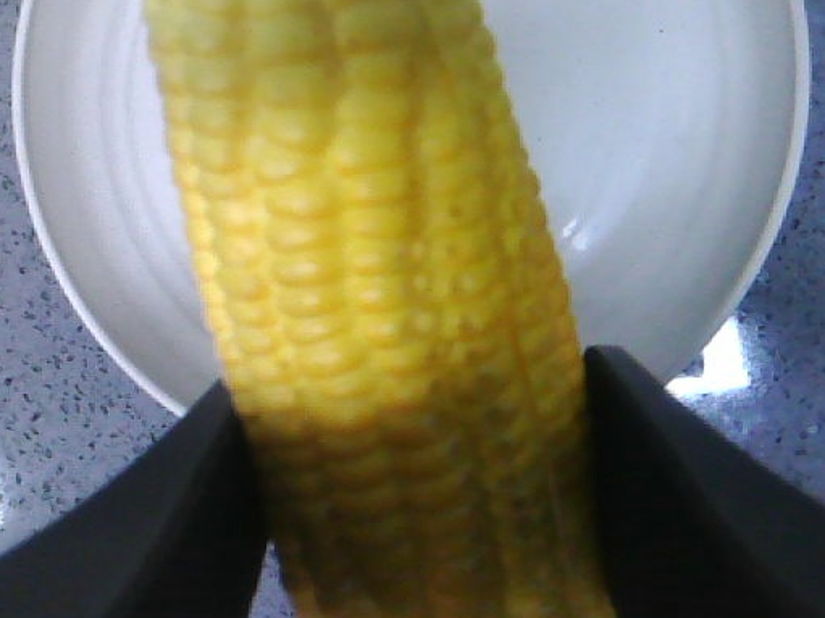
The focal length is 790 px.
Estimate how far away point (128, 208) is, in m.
0.221
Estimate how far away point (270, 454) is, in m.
0.096
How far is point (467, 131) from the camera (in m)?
0.089
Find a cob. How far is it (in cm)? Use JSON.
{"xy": [383, 283], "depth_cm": 8.8}
